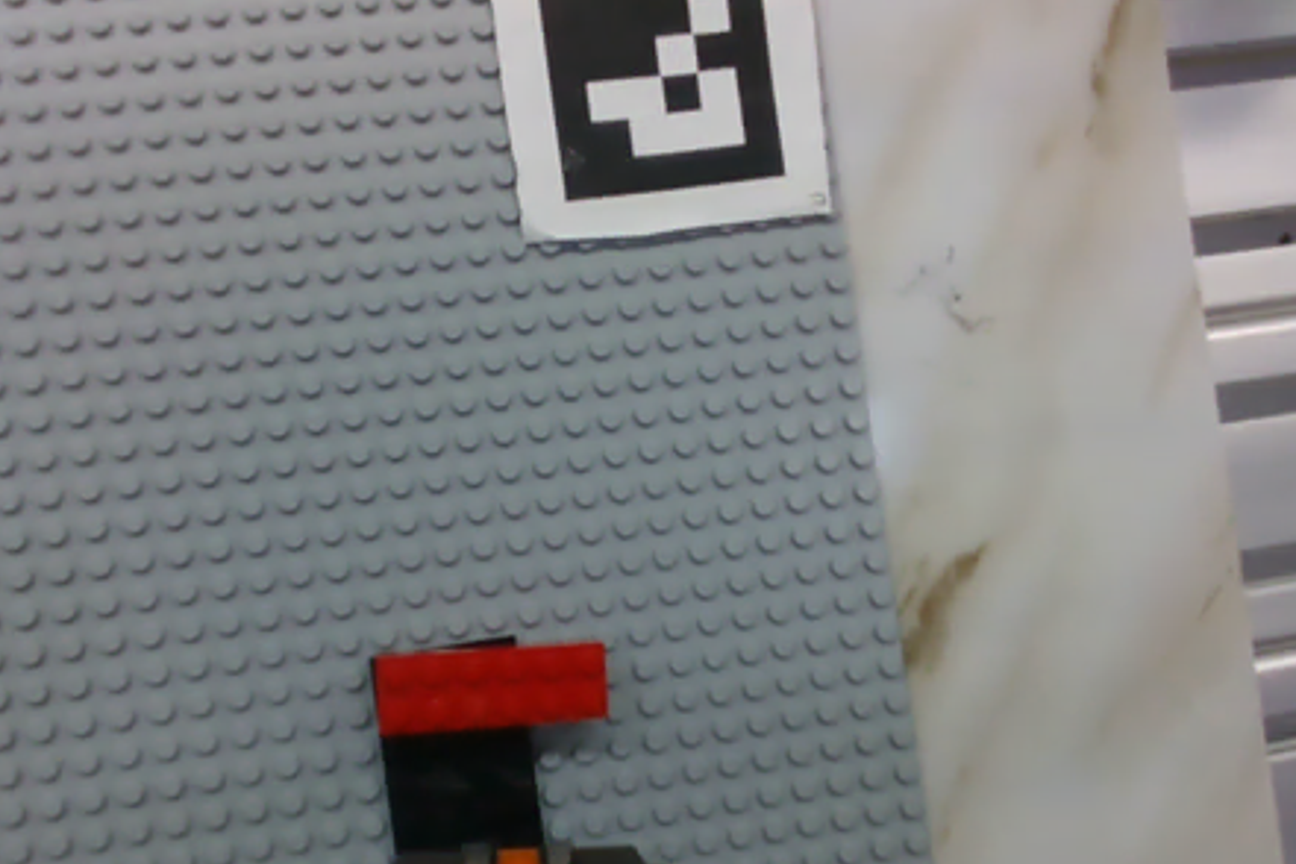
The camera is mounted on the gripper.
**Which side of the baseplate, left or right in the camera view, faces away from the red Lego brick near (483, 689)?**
Left

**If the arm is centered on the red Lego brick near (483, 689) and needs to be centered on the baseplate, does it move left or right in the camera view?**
Left

